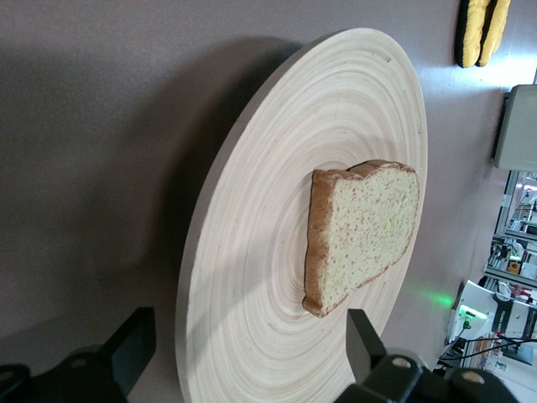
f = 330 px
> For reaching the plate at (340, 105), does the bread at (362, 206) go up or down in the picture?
up
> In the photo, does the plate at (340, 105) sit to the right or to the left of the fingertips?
right
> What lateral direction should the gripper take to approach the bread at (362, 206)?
right
